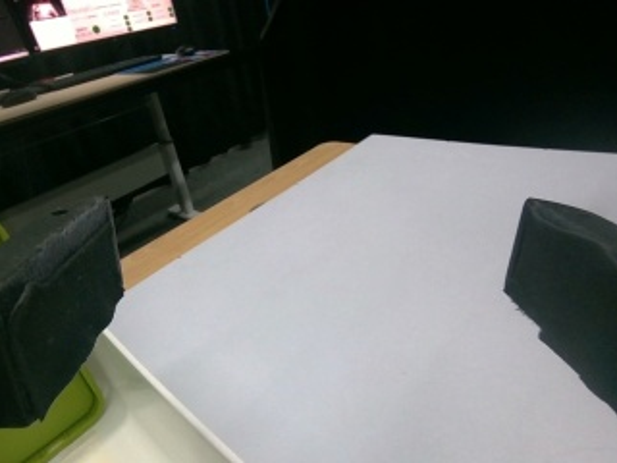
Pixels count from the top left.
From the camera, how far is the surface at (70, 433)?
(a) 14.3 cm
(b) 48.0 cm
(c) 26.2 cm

c

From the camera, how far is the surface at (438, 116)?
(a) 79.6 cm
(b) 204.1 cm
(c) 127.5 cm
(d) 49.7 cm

c

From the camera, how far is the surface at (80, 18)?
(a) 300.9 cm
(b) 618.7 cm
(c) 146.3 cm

c

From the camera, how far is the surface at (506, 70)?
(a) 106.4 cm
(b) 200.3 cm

a

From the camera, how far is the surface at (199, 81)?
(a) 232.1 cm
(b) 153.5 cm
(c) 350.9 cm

a

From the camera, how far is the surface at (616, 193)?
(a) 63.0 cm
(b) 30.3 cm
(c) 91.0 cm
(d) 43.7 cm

d

